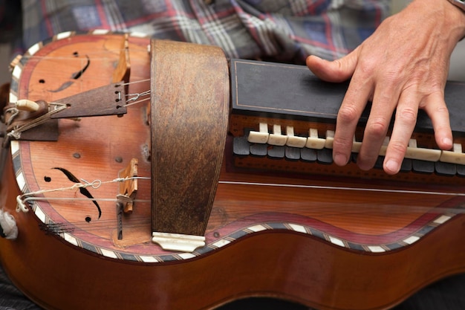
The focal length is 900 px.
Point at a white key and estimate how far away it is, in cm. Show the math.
Pixel: (422, 152)
Opposite edges: (407, 149), (440, 157)
Span in the image = sqrt((440 - 407)^2 + (157 - 149)^2) = 34 px
Physical span ≈ 3.0 cm
Distance = focal length * physical span / span in the image = 900 * 3.0 / 34 = 79.4 cm
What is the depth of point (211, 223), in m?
0.759
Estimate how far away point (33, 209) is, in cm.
72.6
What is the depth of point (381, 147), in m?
0.787
